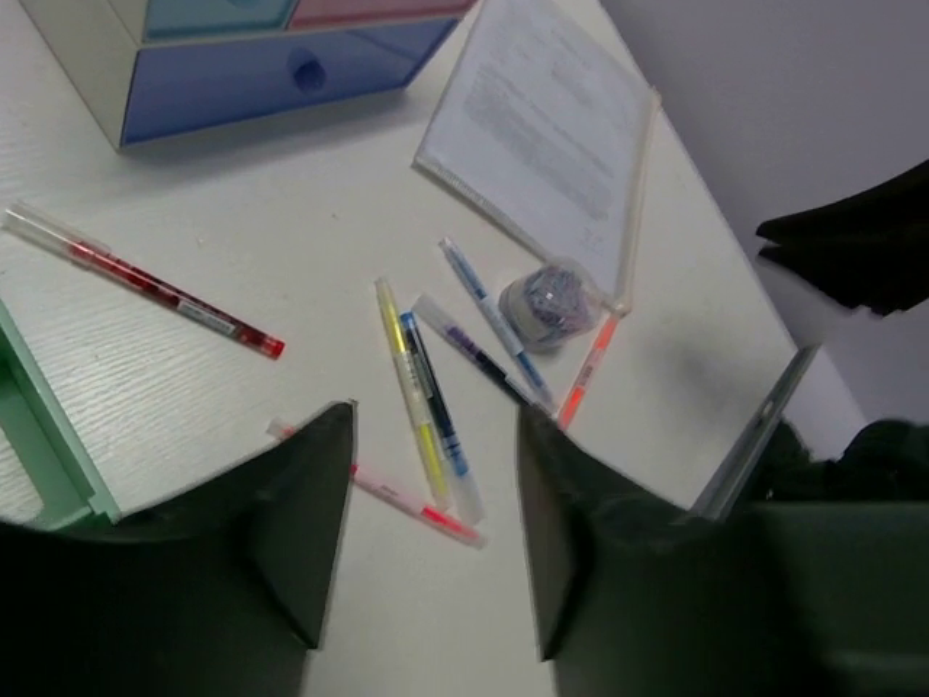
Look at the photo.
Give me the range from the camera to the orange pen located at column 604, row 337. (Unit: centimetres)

approx. 49.3 centimetres

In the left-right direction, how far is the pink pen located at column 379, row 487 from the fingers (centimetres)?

3.8 centimetres to the left

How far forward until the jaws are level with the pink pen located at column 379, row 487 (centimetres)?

approx. 6.6 centimetres

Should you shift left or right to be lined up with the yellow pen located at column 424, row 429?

left

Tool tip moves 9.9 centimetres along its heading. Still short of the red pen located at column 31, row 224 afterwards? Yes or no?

yes

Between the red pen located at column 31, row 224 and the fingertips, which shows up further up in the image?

the red pen located at column 31, row 224

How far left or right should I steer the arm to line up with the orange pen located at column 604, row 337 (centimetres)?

13.4 centimetres to the right

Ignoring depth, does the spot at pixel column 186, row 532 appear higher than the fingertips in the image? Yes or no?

no

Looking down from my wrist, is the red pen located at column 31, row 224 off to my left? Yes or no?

yes

